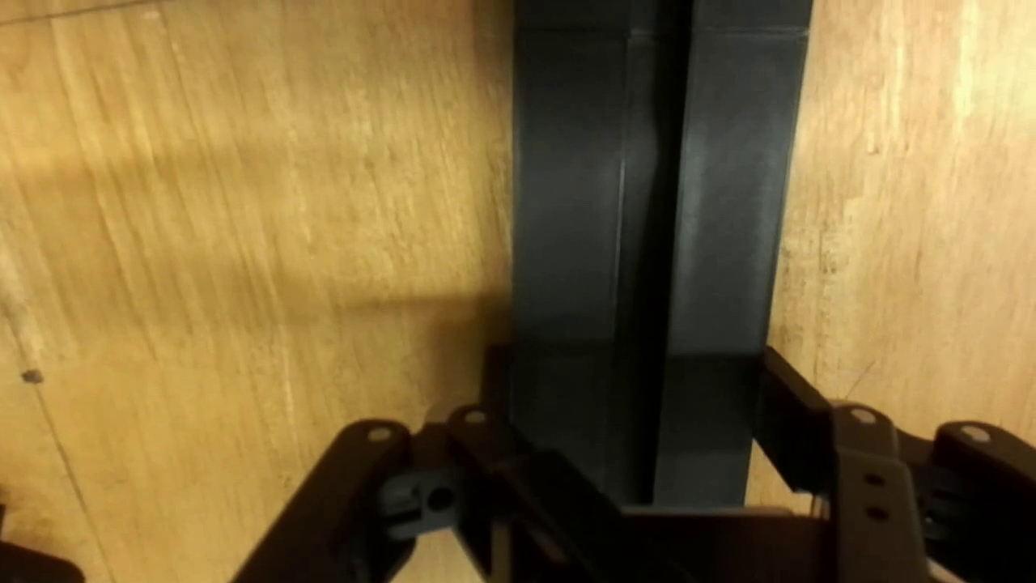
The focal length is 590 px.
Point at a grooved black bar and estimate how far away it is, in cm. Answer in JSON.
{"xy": [746, 57], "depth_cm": 12.7}
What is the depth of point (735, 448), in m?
0.155
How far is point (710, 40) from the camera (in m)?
0.126
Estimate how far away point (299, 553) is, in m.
0.083
